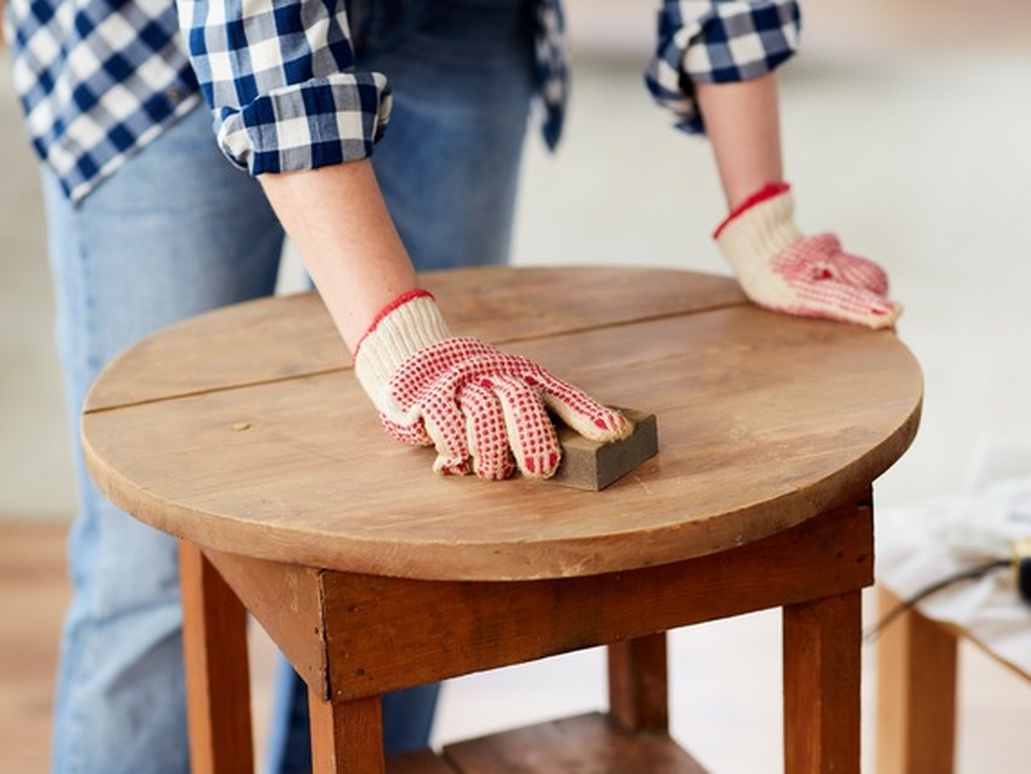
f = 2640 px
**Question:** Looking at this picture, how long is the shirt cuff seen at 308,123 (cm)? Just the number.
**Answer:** 11

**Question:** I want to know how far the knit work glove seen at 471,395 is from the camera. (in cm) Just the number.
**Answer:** 160

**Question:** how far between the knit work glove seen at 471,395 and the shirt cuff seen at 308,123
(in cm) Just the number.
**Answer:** 20

